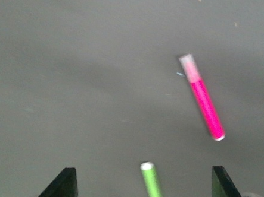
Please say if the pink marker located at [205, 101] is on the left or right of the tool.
Right, I think.
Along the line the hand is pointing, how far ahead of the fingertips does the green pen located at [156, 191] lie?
0.214 meters or so.
